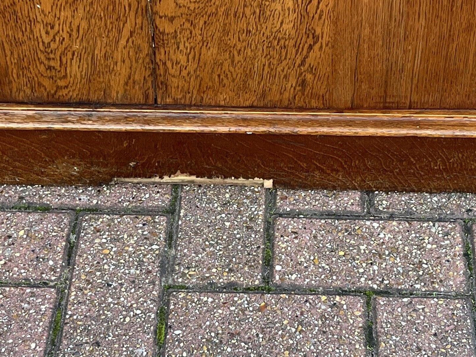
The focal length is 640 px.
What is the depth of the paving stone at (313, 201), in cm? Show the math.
Edges: (277, 199), (360, 201)
Actual span ≈ 9.9 cm
Span in pixels = √((360 − 277)² + (201 − 199)²) = 83 px
Depth = focal length × actual span / span in pixels = 640 × 9.9 / 83 = 76.3 cm
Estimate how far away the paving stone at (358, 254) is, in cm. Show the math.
Edges: (274, 253), (463, 258)
Actual span ≈ 21.1 cm
Span in pixels = √((463 − 274)² + (258 − 253)²) = 189 px
Depth = focal length × actual span / span in pixels = 640 × 21.1 / 189 = 71.4 cm
